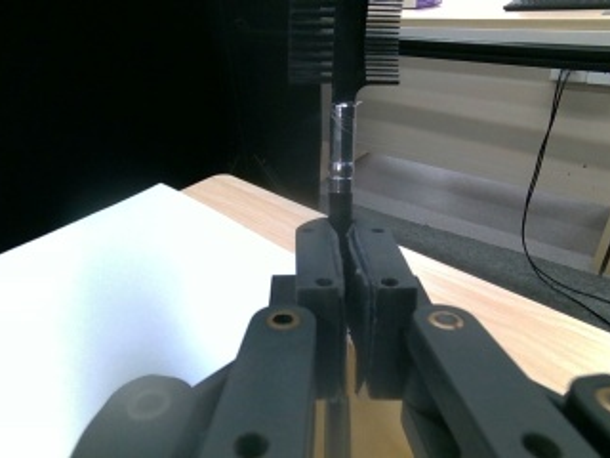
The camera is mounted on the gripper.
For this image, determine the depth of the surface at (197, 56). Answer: ~130 cm
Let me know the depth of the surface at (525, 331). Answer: ~34 cm
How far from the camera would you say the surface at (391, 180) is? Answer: ~194 cm
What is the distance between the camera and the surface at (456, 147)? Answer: ~140 cm
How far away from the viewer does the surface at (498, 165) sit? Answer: ~133 cm
